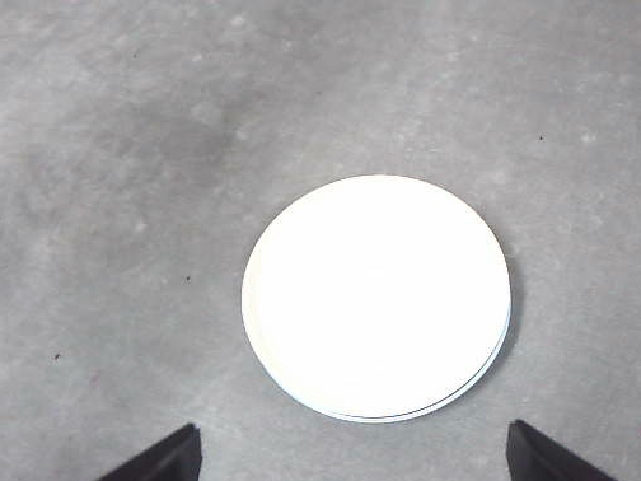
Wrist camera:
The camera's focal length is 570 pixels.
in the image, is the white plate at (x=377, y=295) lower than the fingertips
no

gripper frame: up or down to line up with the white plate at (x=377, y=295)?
down

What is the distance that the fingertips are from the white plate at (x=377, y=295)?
340 mm

